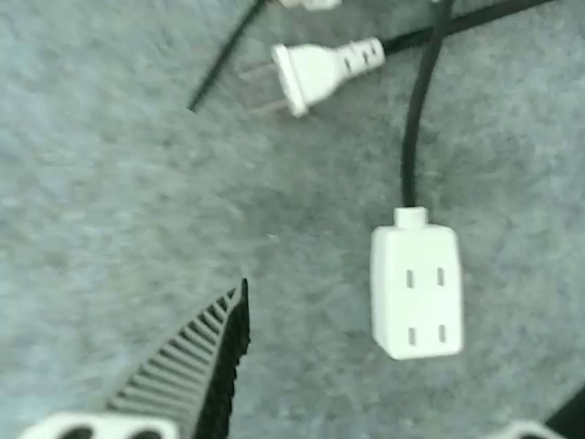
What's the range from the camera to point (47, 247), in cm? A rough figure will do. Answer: approximately 17cm
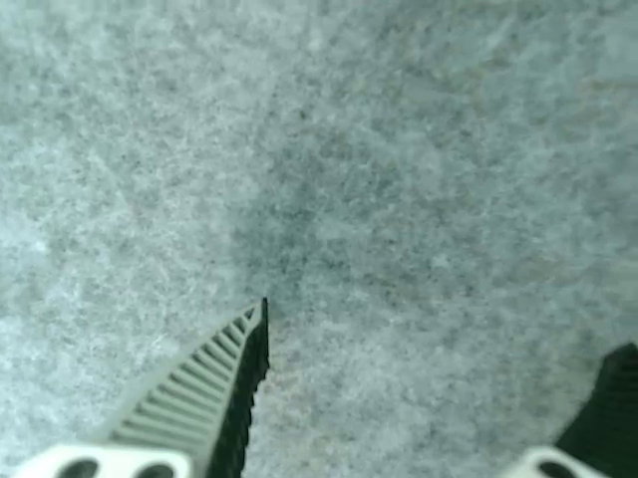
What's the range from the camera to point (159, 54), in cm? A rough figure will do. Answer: approximately 11cm
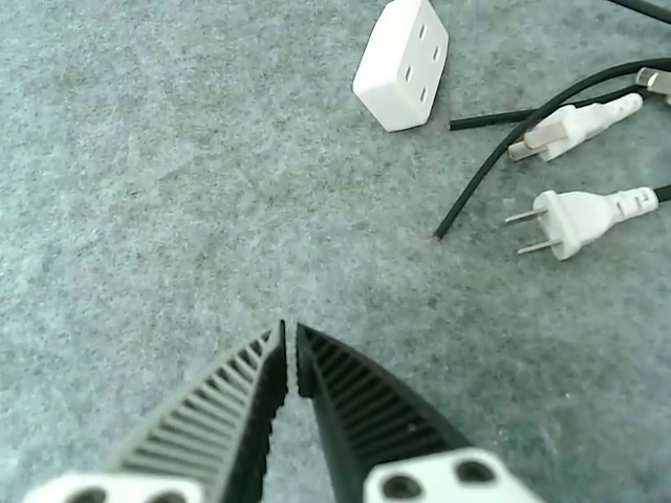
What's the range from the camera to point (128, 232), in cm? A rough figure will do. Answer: approximately 18cm
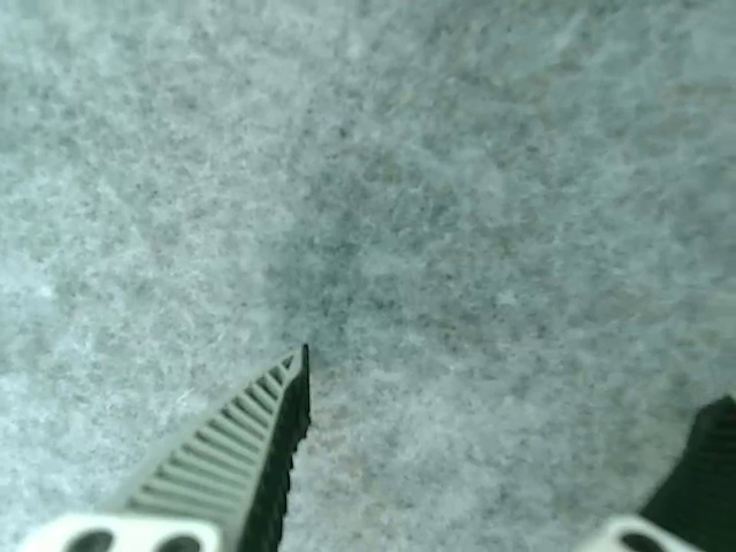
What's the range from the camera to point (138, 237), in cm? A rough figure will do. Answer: approximately 12cm
